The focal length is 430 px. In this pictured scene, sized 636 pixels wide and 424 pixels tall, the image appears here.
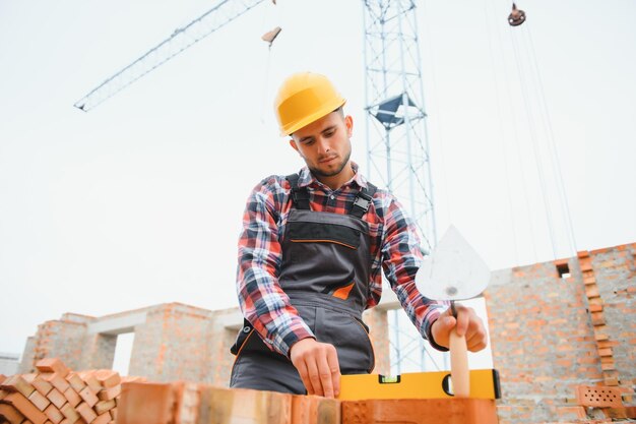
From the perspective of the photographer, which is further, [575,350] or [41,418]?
[575,350]

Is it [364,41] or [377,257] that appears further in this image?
[364,41]

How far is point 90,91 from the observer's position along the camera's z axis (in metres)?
29.0

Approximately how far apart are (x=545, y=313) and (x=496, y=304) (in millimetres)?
800

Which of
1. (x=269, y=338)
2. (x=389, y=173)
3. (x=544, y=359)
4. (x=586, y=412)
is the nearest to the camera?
(x=269, y=338)

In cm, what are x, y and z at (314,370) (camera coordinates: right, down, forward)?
(-1, 34, 93)

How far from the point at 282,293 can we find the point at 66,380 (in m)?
1.61

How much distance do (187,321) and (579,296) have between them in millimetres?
10735

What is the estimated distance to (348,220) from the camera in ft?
4.93

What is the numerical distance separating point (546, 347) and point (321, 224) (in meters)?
7.08

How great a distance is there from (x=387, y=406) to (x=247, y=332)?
733mm

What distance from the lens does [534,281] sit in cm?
752

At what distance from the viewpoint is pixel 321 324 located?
1292 millimetres

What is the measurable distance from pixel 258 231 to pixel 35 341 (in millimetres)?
18900

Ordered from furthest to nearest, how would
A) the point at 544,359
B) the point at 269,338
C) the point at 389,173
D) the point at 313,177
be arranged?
1. the point at 389,173
2. the point at 544,359
3. the point at 313,177
4. the point at 269,338

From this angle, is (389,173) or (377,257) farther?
(389,173)

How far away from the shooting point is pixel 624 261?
6.77 m

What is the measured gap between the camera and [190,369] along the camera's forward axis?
13.2 meters

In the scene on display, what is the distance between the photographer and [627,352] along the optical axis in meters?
6.35

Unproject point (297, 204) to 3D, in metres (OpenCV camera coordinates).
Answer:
(-0.07, -0.03, 1.53)

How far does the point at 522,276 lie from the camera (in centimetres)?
768

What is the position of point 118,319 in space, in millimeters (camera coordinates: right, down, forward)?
(-7028, 3791, 15070)

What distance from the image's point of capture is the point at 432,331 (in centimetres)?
110
